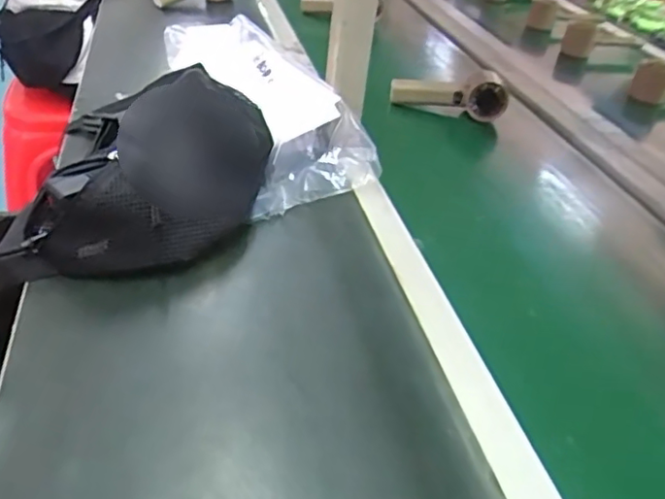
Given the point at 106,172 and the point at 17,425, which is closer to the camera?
the point at 17,425

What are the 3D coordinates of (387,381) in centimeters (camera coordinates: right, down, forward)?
(3.9, 9.4, 42.8)

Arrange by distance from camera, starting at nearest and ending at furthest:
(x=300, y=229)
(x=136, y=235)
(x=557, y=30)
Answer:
(x=136, y=235) → (x=300, y=229) → (x=557, y=30)

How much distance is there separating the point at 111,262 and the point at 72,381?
11.8 centimetres

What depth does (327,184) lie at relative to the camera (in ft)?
2.087

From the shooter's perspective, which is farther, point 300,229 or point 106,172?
point 300,229

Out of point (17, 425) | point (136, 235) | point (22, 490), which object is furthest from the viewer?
point (136, 235)

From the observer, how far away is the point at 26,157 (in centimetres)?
135.3

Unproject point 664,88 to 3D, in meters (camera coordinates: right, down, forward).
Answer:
(0.531, -0.257, 0.964)

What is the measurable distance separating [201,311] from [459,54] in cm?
80.1

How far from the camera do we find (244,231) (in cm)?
57.1

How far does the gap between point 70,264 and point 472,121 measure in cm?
58.4

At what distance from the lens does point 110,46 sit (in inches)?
52.23

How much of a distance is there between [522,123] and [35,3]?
982 mm

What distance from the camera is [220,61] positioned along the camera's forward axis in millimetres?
797

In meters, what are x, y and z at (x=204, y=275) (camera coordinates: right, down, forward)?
(-0.111, 0.022, 0.521)

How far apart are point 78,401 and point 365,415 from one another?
0.197 meters

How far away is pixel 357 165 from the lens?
2.123 feet

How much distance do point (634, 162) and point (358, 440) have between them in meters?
0.585

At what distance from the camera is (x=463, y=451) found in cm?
38.3

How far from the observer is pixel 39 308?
18.77 inches

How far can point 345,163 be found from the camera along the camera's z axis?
65.2cm

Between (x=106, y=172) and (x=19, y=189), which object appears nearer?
(x=106, y=172)
